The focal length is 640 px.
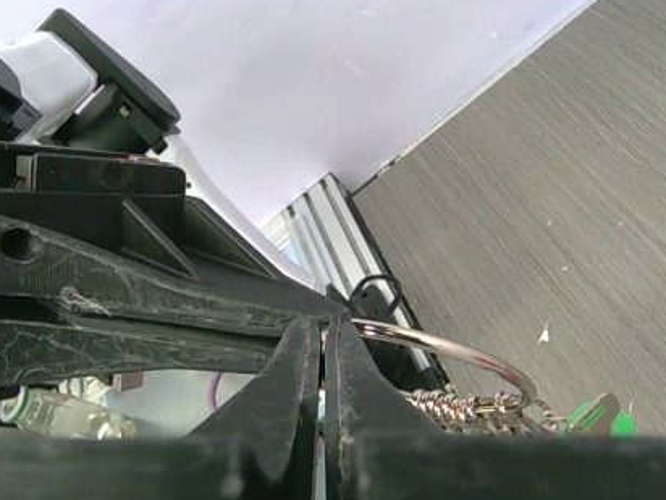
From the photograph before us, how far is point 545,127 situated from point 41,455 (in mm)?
730

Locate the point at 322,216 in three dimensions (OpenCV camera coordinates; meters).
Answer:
(-0.014, -0.045, 0.850)

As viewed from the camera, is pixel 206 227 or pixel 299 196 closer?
pixel 206 227

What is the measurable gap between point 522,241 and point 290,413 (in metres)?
0.594

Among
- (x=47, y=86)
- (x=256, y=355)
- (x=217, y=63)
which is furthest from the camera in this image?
(x=217, y=63)

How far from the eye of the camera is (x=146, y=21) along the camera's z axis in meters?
0.684

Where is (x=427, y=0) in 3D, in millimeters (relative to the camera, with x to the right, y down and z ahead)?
(112, -295, 755)

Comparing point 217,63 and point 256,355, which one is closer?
point 256,355

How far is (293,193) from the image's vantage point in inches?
35.04

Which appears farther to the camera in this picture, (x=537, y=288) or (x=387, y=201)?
(x=387, y=201)

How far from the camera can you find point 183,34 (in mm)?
704

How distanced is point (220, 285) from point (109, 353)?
3.2 centimetres

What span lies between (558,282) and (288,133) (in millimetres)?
395

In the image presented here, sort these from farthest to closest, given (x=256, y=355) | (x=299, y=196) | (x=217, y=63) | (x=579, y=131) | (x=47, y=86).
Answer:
(x=299, y=196), (x=217, y=63), (x=579, y=131), (x=47, y=86), (x=256, y=355)

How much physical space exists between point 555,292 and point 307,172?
395 mm

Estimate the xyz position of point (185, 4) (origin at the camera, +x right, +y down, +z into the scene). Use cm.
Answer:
(-15.9, -26.4, 68.3)

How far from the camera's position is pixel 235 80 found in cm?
75.7

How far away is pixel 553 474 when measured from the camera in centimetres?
3.3

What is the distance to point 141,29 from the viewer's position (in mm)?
689

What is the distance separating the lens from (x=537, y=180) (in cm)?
67.3

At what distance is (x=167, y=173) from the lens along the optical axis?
203 mm

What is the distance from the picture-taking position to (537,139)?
0.700 meters

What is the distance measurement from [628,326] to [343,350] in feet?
1.627
